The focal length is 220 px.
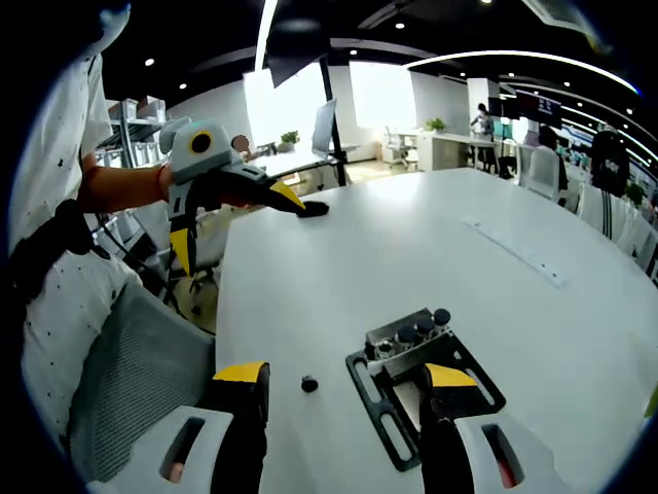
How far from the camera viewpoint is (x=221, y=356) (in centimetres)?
25.9

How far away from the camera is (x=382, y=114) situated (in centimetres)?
395.2

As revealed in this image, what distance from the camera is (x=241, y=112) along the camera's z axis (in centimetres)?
303.5

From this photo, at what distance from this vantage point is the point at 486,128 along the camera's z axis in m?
2.632

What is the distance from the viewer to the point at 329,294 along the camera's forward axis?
0.341 metres

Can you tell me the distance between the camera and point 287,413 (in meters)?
0.194

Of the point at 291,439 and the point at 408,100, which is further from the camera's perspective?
the point at 408,100

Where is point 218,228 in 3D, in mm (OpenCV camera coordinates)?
(-968, -268, 1542)

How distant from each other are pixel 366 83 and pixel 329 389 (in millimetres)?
5150

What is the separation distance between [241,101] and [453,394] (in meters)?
4.554

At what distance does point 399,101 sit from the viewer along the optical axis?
3826mm

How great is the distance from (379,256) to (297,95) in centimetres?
426.0

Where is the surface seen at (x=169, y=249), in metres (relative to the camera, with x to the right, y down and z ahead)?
(-1.062, -0.081, 1.056)

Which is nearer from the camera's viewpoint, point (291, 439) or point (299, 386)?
point (291, 439)

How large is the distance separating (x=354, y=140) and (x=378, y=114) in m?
0.848

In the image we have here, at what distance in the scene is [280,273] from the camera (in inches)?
15.96

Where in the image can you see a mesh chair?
[134, 360]

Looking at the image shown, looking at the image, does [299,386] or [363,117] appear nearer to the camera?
[299,386]
